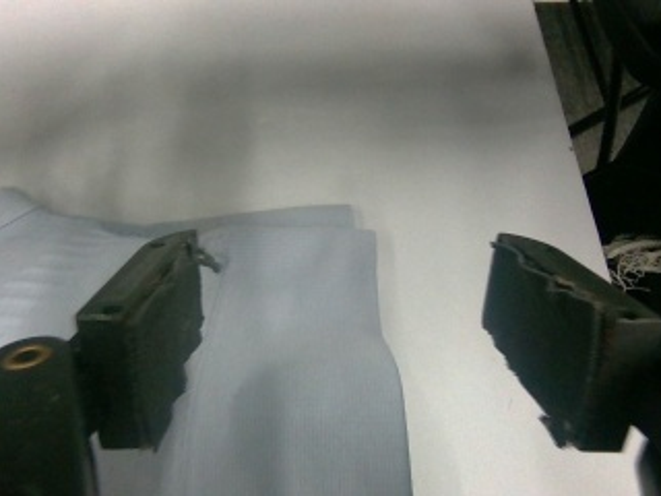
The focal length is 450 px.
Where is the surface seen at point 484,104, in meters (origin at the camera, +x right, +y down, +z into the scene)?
(0.073, -0.068, 0.217)

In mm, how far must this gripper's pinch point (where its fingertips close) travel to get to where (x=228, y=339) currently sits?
73

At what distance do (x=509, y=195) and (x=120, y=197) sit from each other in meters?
0.174

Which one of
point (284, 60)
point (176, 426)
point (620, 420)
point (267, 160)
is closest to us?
point (620, 420)

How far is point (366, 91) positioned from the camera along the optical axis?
22.0cm

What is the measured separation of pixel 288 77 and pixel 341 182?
2.59 inches

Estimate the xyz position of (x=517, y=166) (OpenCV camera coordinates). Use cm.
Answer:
(8.3, -3.6, 20.5)

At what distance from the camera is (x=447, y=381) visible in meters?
0.173

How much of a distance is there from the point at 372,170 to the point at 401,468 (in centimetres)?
12.2

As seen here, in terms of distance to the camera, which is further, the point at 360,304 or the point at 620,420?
the point at 360,304

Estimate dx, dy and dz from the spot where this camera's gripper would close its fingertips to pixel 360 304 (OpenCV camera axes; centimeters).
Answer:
(0.9, 1.5, 6.6)

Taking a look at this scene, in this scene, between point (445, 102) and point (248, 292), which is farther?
point (445, 102)

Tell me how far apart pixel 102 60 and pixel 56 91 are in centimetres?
2.9

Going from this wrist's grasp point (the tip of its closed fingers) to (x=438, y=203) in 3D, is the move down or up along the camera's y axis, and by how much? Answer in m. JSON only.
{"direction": "up", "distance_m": 0.027}

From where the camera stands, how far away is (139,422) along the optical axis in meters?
0.071

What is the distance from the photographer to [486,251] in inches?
7.52

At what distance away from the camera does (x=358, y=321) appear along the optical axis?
0.581 ft

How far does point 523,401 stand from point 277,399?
0.091 meters

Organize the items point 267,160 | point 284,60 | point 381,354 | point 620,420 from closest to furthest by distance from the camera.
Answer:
point 620,420, point 381,354, point 267,160, point 284,60

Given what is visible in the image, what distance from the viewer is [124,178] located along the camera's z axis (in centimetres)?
20.5

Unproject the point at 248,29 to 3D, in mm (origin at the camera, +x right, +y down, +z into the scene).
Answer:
(-44, -116, 236)

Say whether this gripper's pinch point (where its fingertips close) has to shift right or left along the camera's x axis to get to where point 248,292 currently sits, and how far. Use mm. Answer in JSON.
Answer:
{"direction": "left", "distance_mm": 35}

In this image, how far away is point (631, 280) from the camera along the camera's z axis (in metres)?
0.231

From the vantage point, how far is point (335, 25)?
236 mm

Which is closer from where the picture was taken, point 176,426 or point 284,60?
point 176,426

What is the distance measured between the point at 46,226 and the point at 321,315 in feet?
0.409

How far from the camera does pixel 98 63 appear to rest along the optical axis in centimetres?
23.0
